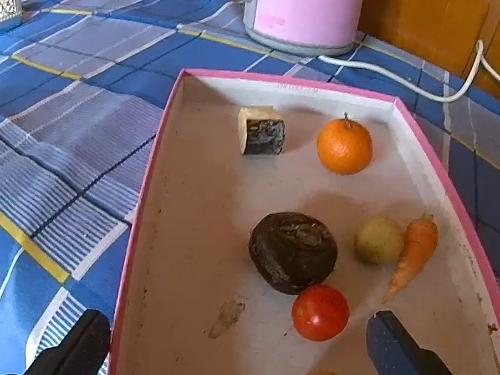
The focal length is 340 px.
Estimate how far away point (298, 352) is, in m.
0.147
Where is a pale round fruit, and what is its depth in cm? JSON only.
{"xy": [378, 239], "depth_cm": 17.0}
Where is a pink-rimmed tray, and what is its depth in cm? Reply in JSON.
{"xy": [433, 157], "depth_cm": 21.3}
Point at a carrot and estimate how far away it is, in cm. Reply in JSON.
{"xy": [412, 256], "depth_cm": 17.1}
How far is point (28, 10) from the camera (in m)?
0.491
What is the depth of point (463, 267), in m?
0.172
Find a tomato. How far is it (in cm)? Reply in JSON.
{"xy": [319, 312], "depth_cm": 13.7}
